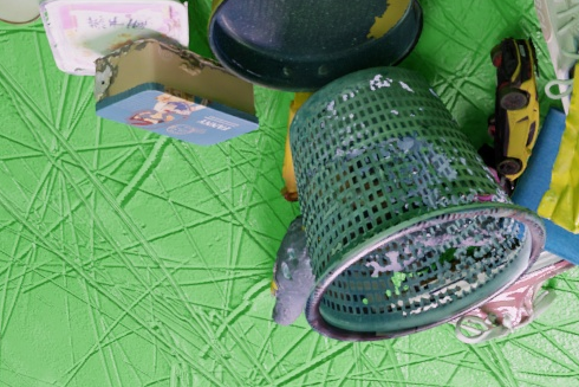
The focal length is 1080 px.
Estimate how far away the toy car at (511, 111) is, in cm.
100.3
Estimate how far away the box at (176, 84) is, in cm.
111.1
